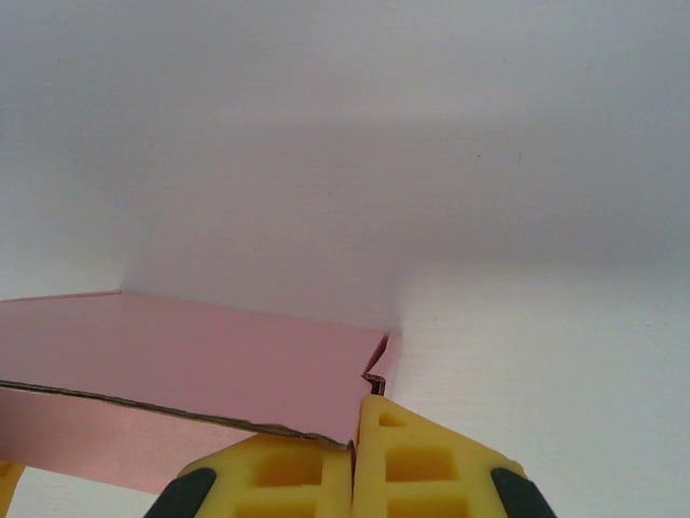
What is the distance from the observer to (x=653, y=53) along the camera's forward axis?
192 millimetres

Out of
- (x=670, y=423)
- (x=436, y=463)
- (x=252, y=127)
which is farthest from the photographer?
(x=252, y=127)

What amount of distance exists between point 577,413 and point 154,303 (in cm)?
20.8

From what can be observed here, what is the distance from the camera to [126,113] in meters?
0.235

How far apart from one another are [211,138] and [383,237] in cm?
10.7

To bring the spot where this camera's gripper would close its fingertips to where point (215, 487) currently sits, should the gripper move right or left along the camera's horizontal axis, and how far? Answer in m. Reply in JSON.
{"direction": "left", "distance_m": 0.020}

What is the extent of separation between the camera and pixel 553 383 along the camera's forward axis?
18.6cm

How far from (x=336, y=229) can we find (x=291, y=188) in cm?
3.2

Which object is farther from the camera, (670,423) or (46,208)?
(46,208)

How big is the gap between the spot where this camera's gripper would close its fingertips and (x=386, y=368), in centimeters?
9.4

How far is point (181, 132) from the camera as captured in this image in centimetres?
22.8

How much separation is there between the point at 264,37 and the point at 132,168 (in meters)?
0.102

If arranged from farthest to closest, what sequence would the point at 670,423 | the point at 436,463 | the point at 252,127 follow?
the point at 252,127 > the point at 670,423 > the point at 436,463

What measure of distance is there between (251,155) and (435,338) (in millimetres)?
131

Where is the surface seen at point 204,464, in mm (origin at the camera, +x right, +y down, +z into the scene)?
(-22, 31, 64)

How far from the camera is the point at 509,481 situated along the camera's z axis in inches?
2.36

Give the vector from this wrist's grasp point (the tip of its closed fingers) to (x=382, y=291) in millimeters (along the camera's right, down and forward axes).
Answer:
(16, -20, 109)

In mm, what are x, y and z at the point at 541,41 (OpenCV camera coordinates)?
(94, -104, 201)

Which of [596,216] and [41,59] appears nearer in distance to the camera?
[596,216]

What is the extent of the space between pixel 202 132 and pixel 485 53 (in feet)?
0.496

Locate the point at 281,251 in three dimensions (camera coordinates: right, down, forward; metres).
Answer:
(-0.033, -0.003, 0.213)

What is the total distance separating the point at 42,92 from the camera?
24.6 centimetres

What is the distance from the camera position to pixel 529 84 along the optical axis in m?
0.200

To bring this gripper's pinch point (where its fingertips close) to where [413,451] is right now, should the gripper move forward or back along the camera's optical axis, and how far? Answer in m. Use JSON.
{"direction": "back", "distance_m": 0.023}

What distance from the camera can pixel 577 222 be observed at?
0.191m

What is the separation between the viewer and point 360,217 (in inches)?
8.18

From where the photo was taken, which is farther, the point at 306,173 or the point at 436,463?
the point at 306,173
